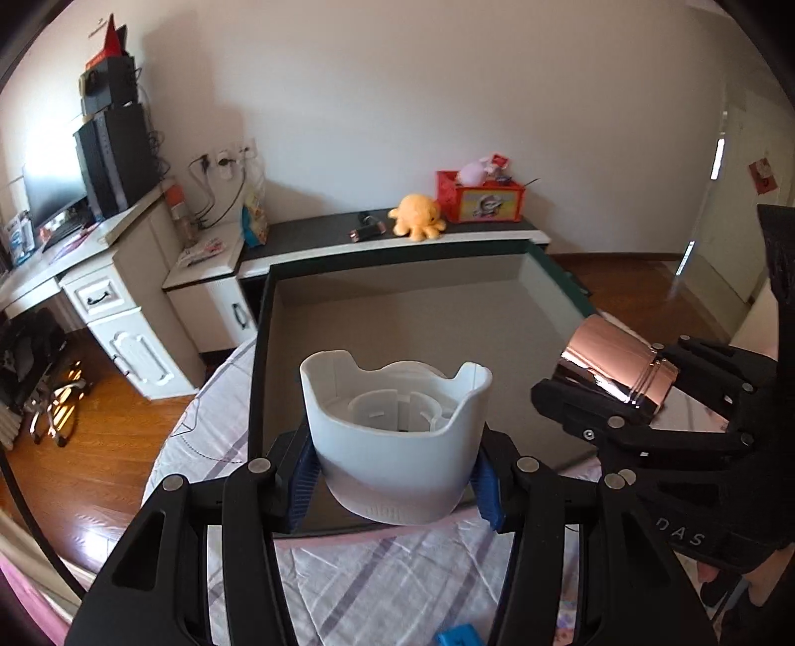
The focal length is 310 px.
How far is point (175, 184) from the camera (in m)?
0.89
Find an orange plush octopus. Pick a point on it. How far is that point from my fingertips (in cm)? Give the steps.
Where the fingertips would meet: pixel (389, 406), depth ≈ 13.1 cm
Orange plush octopus: pixel (417, 217), depth ≈ 102.1 cm
Forward = object depth - fingertip depth = 102.1 - 13.1 = 89.0 cm
Right of the fingertips ≈ 9.5 cm
Down from the fingertips ≈ -41.8 cm
Distance = sqrt(forward^2 + right^2 + down^2) = sqrt(89.0^2 + 9.5^2 + (-41.8)^2) = 98.8 cm
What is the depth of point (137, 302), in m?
0.71
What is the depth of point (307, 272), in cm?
28.7
